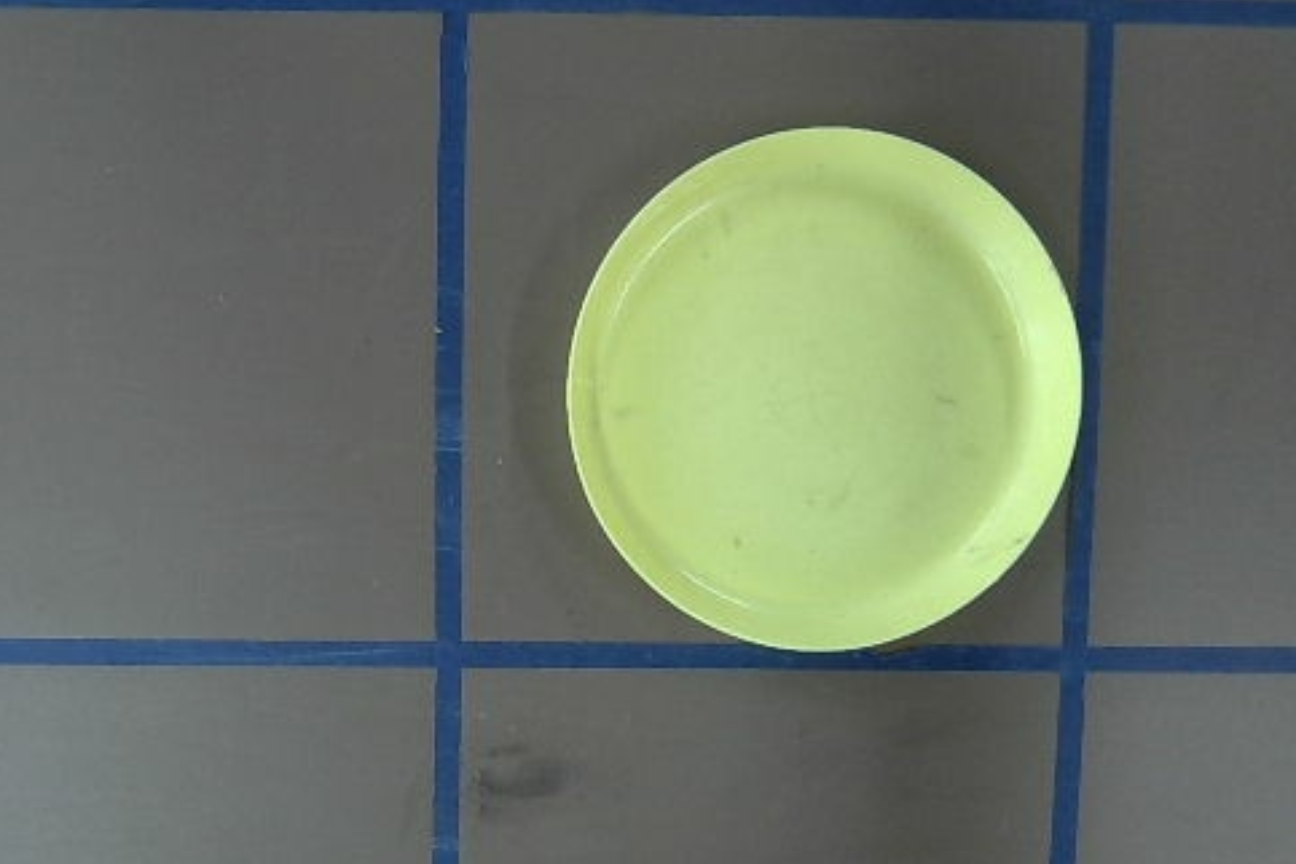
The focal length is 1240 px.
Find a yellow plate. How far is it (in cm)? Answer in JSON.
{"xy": [825, 371], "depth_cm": 45.8}
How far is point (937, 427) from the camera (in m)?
0.460
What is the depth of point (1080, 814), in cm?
47.8
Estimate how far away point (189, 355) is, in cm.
45.7
